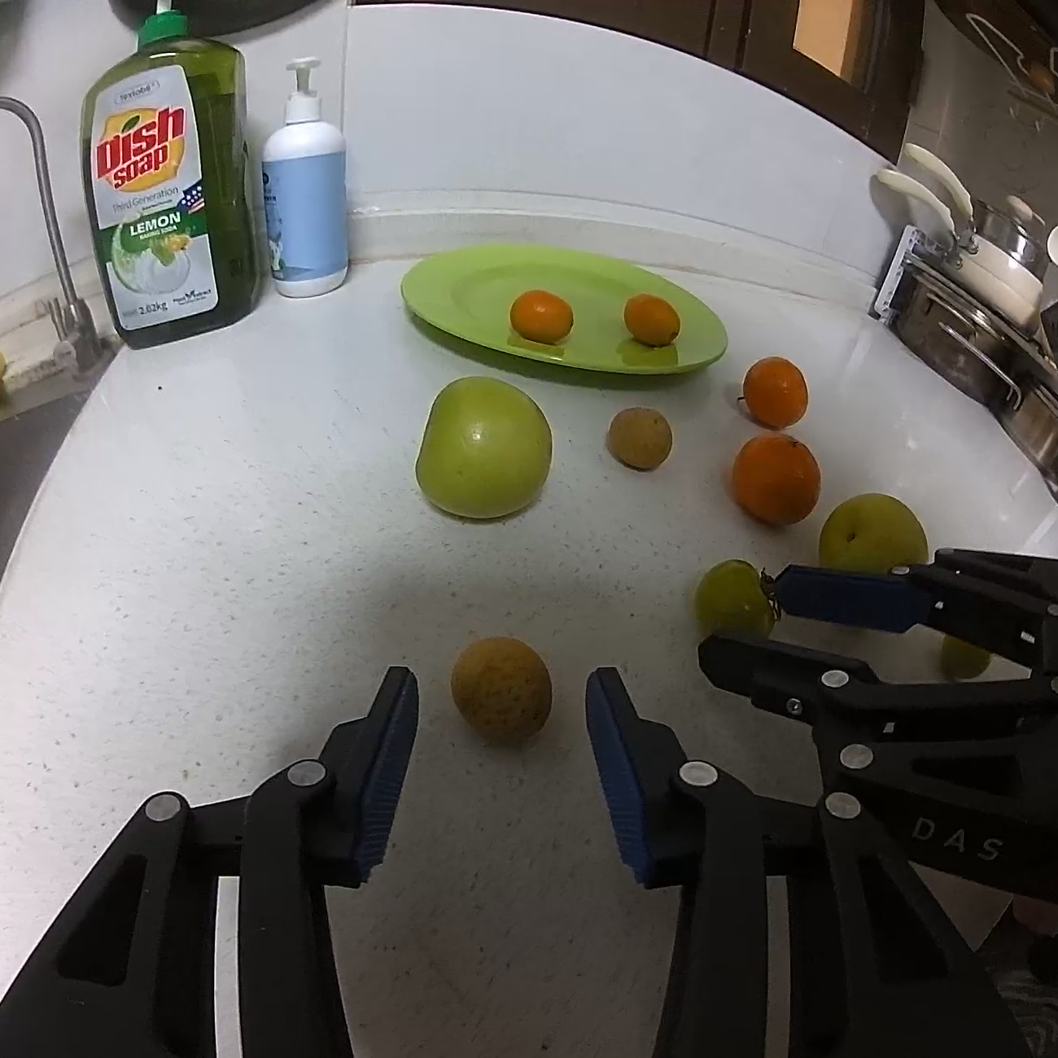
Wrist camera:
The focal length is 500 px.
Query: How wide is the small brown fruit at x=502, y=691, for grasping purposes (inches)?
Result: Approximately 1.1 in.
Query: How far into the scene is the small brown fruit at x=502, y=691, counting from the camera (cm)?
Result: Approximately 11.9 cm.
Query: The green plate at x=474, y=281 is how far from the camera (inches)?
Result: Approximately 12.8 in.
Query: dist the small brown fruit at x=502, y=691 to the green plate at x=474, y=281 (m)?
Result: Approximately 0.311 m.
